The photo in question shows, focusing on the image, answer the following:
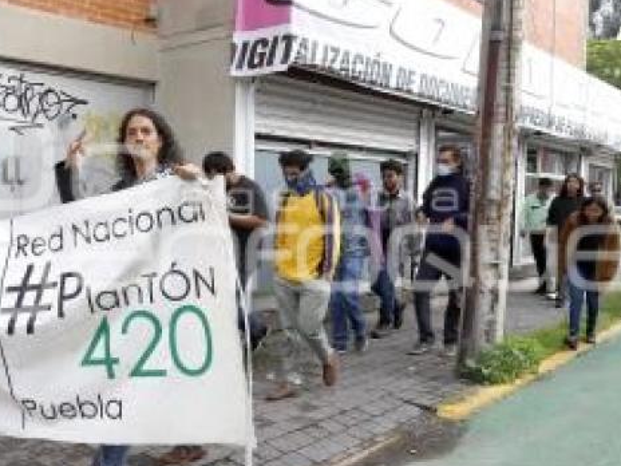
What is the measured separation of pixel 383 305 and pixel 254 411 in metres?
3.25

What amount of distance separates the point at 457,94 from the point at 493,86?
3681 mm

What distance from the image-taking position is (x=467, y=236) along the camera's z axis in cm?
685

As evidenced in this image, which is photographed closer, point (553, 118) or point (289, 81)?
point (289, 81)

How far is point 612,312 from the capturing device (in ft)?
32.8

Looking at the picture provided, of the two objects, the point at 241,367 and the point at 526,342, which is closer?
the point at 241,367

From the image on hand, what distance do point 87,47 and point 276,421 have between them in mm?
3871

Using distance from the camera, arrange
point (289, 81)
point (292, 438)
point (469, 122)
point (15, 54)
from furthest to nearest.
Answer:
point (469, 122) > point (289, 81) > point (15, 54) > point (292, 438)

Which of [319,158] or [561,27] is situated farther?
[561,27]

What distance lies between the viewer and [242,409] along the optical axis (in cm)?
339

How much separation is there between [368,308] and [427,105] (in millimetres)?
2811

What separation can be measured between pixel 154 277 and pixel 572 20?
569 inches

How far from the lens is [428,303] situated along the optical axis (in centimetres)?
731

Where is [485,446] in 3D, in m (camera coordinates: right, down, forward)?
(1.06, 1.31, 4.93)

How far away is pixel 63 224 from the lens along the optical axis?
11.5 feet

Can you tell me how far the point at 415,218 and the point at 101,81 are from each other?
3570 millimetres

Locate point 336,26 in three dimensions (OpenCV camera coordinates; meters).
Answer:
(0.24, -1.98, 7.41)

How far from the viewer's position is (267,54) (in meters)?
6.86

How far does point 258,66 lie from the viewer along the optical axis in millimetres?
6905

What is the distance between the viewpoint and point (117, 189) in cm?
368

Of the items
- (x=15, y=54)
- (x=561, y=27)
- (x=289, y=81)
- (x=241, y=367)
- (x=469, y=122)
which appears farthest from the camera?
(x=561, y=27)

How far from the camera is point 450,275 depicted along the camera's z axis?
7.20m

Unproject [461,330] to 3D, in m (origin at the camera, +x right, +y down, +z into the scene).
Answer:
(1.20, 0.78, 6.46)
